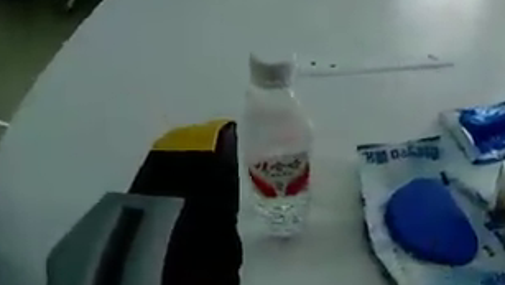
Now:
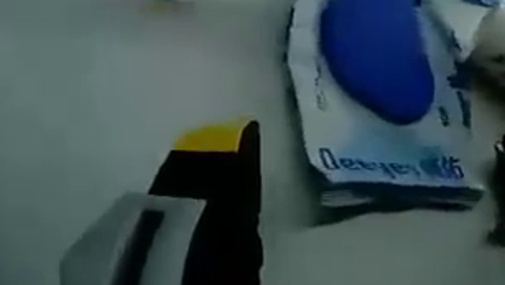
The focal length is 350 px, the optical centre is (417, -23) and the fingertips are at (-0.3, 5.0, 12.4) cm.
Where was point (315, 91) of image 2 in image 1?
[398, 265]
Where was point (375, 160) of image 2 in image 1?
out of view
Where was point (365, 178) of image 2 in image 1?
out of view
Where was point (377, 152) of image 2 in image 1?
out of view
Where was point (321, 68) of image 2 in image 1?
[397, 249]
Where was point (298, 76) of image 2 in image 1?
[385, 260]
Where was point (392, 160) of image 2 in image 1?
out of view
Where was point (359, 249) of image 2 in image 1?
out of view
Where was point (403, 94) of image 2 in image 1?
[457, 246]
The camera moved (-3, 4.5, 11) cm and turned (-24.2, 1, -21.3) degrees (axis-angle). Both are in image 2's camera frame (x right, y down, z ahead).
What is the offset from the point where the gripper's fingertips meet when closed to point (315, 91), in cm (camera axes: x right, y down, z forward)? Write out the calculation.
Match in image 1: (398, 265)
Lens distortion: too large to triangulate
Depth ≈ 17.4 cm
Right of the camera ≈ -5.5 cm
Down from the camera ≈ 6.1 cm
Offset = (right, down, depth) - fingertips = (-5.5, 6.1, 17.4) - (-0.3, 5.0, 12.4) = (-5.2, 1.1, 5.0) cm
Between the fingers? no
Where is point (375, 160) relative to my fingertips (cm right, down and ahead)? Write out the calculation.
Match in image 1: out of view, so can't triangulate
Depth ≈ 16.1 cm
Right of the camera ≈ -2.1 cm
Down from the camera ≈ 9.4 cm
Offset = (right, down, depth) - fingertips = (-2.1, 9.4, 16.1) - (-0.3, 5.0, 12.4) = (-1.8, 4.4, 3.7) cm
Between the fingers? no
